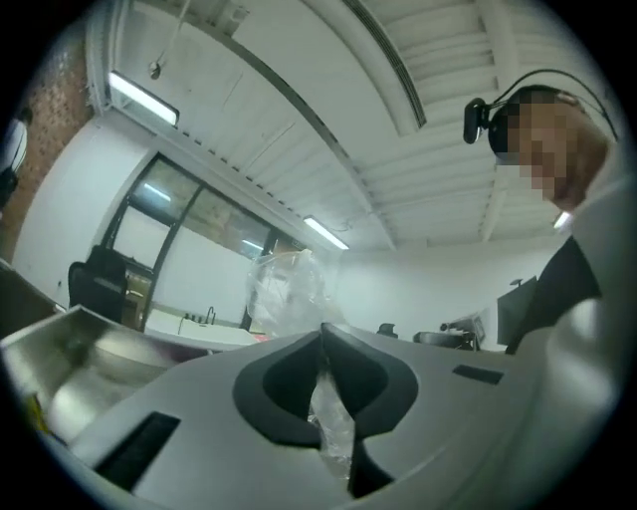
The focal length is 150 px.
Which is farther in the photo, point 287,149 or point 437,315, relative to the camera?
point 437,315

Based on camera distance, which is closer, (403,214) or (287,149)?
(287,149)

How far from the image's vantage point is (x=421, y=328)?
2277 mm

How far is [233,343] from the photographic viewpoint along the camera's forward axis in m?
1.537

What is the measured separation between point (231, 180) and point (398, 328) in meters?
3.815

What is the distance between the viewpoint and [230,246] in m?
2.286

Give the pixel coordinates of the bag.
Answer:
(284, 290)

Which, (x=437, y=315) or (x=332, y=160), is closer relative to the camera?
(x=332, y=160)

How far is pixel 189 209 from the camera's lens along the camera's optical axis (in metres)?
1.780

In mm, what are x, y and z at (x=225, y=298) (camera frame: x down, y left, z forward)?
(704, 1515, 2147)

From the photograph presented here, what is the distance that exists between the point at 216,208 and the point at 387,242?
323.3cm

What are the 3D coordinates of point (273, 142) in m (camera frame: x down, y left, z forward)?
(-1.309, 0.539, 1.478)

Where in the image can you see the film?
(333, 417)

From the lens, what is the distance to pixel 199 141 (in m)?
1.439

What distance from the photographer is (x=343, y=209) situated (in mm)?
2424

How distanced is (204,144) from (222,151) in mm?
295

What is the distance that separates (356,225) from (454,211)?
1687mm

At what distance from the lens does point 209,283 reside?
1.983m

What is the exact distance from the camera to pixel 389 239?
280.7cm
